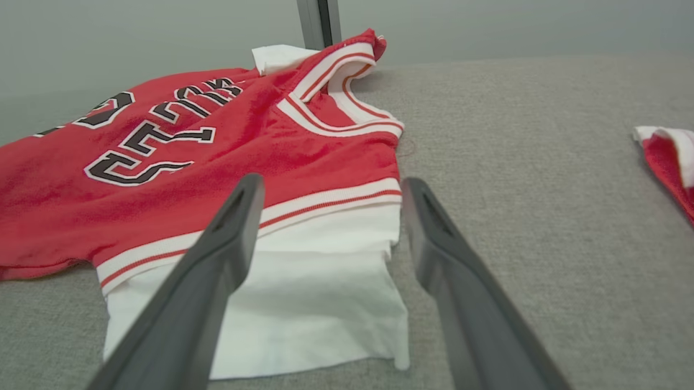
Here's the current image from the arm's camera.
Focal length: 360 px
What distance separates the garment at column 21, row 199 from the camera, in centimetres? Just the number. 21.6
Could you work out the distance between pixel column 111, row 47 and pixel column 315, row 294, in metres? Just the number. 0.779
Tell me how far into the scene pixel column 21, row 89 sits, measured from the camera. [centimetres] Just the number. 76.4
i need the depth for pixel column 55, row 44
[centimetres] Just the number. 67.6
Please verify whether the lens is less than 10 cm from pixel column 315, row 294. No
